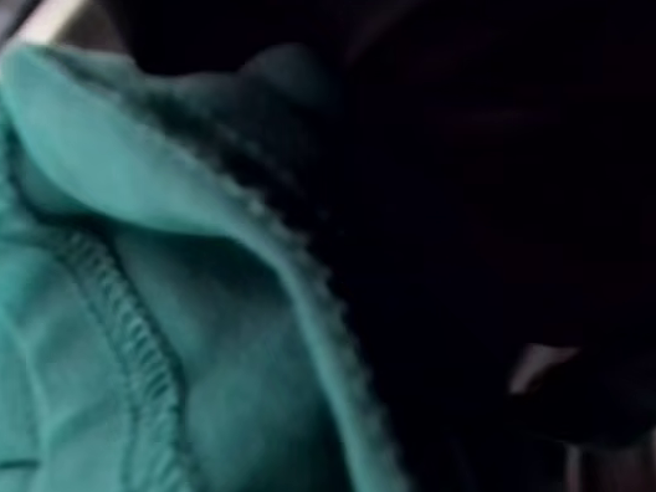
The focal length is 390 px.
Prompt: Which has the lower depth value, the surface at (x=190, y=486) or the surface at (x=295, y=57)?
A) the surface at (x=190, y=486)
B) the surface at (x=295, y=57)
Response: A

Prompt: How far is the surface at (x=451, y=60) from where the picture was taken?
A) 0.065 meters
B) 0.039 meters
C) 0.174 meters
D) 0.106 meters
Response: A

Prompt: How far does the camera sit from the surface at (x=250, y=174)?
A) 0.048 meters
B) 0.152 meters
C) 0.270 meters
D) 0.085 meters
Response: A

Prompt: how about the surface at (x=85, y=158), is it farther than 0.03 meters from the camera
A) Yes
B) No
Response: A

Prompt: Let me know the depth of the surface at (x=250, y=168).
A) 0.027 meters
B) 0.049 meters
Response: B

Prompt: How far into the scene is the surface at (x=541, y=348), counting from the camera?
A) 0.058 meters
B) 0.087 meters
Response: A

